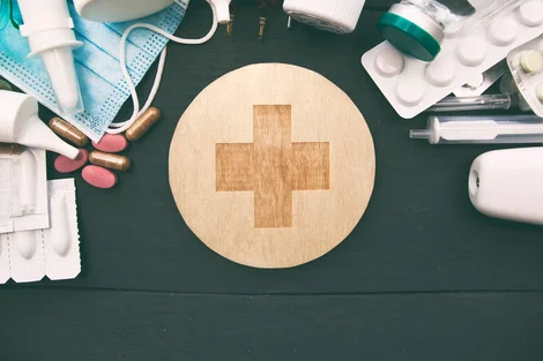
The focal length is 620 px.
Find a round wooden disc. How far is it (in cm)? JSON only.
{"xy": [273, 165], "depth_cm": 31.4}
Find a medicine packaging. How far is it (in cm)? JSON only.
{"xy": [480, 40], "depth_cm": 30.7}
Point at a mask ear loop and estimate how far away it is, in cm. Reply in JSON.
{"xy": [161, 65], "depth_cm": 31.7}
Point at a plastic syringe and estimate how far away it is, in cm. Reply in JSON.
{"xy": [507, 128], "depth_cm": 31.4}
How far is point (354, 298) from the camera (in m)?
0.327
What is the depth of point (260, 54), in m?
0.321
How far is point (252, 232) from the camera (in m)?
0.313
